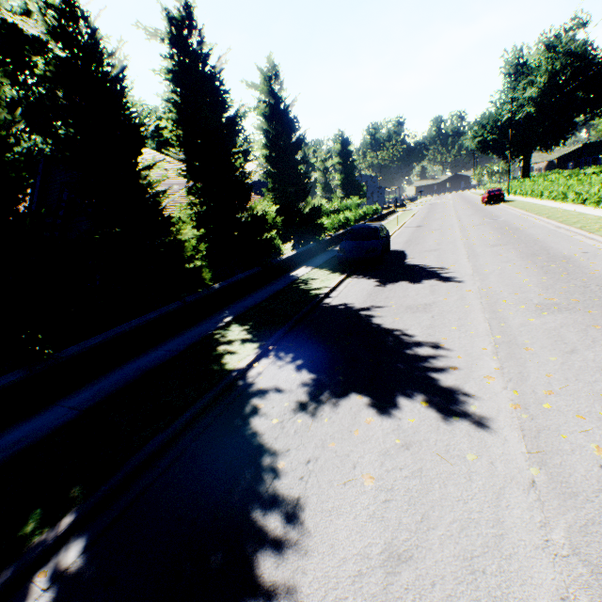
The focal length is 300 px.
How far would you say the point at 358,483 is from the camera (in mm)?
3229

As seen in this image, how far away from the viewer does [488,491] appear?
2.92 metres

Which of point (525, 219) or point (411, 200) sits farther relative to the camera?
point (411, 200)

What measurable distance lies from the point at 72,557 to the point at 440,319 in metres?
7.02

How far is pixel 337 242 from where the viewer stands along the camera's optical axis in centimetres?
2169

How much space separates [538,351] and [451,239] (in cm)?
1308

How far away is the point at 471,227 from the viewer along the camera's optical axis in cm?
1989

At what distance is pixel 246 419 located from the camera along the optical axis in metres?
4.55

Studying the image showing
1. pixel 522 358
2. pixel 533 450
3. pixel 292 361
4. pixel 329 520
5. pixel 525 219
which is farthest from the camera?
pixel 525 219

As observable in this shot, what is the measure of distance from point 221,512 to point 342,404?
6.89 feet

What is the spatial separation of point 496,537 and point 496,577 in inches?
12.5

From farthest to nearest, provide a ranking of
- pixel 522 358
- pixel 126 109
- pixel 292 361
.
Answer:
1. pixel 126 109
2. pixel 292 361
3. pixel 522 358

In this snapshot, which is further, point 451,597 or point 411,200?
point 411,200

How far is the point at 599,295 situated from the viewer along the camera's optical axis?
6.75 m

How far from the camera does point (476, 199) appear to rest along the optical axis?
47219mm

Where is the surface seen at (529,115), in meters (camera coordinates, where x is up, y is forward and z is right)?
(32.31, 52.34, 39.67)

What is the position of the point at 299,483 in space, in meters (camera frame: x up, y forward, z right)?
(-2.03, 3.35, -0.02)

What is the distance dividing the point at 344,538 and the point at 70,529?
2.90 meters

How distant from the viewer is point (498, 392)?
4234 millimetres

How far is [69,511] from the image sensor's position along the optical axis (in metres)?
3.35

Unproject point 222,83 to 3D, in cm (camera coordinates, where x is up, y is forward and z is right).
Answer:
(782, 1080, -282)

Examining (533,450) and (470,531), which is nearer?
(470,531)

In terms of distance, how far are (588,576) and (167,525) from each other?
3.62 meters
